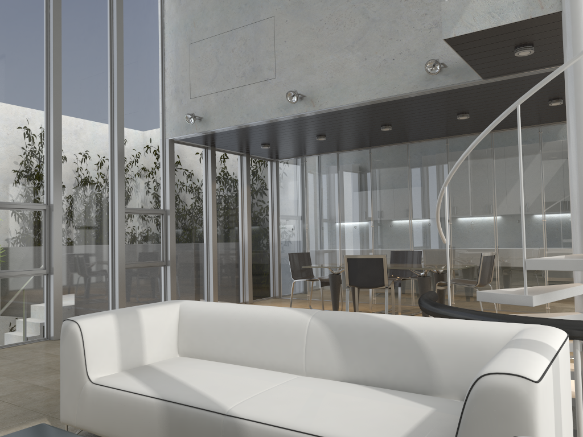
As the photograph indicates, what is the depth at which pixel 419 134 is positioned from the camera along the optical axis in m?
7.68

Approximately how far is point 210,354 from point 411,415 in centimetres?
151

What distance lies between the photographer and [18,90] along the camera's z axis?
19.3 feet

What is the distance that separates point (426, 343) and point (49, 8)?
6080 mm

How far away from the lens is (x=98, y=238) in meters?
6.66

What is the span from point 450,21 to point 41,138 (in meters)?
4.78

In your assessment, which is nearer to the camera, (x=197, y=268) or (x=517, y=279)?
(x=517, y=279)

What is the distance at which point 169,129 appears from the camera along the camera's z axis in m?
7.59

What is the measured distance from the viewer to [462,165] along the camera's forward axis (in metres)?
7.85

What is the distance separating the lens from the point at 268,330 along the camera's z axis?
3.01 meters

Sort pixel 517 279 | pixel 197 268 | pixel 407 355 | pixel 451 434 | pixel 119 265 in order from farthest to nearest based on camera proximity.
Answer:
pixel 197 268
pixel 517 279
pixel 119 265
pixel 407 355
pixel 451 434

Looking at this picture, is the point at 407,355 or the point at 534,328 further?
the point at 407,355

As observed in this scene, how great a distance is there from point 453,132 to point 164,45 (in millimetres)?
4571

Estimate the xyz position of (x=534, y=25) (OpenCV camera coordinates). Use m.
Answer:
(1.82, -1.44, 3.78)

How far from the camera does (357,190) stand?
886 cm

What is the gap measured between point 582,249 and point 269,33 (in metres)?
4.68

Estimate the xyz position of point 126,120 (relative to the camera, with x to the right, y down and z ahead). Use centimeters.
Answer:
(-233, -138, 711)

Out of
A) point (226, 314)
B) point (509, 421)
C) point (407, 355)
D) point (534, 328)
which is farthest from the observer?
point (226, 314)

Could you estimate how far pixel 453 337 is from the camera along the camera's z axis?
7.92 feet

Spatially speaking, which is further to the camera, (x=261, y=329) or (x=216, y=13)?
(x=216, y=13)

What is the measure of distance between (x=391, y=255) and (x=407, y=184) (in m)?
1.31

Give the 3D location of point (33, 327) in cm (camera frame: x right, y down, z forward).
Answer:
(-302, 127, 590)

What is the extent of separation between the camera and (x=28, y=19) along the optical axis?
6001mm
